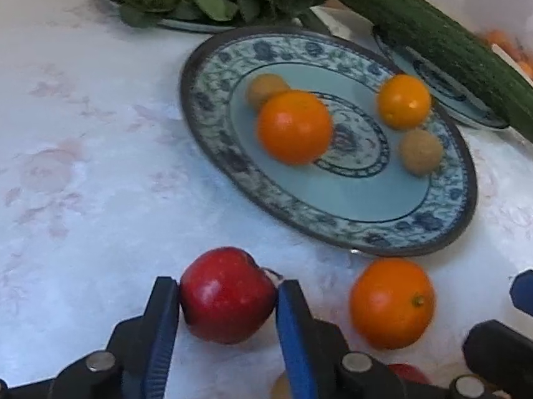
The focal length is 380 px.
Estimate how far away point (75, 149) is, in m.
0.167
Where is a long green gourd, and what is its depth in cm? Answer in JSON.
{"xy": [414, 23], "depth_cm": 25.9}
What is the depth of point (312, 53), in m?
0.244
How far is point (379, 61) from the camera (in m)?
0.244
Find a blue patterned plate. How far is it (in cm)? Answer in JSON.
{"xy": [355, 200], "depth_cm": 17.6}
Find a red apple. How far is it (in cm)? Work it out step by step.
Pixel: (227, 295)
Opposite edges: (192, 262), (255, 332)
Span in pixels = √((255 − 192)² + (332 − 262)²) = 94 px
True span ≈ 2.9 cm
Depth = focal length × true span / span in pixels = 380 × 2.9 / 94 = 11.7 cm
